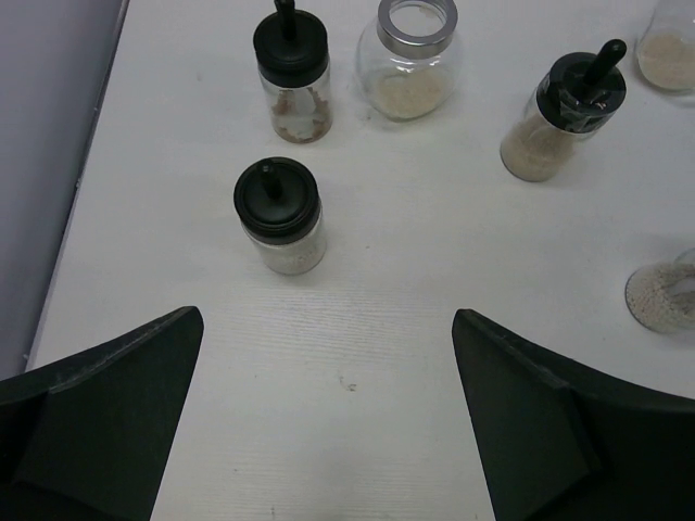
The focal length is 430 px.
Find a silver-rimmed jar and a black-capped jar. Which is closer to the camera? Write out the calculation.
Silver-rimmed jar: pixel (408, 49), depth ≈ 35.2 cm
Black-capped jar: pixel (276, 192), depth ≈ 29.1 cm
Comparison: 29.1 < 35.2
Answer: black-capped jar
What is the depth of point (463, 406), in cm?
36.4
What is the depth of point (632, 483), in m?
0.060
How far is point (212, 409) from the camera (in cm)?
36.5
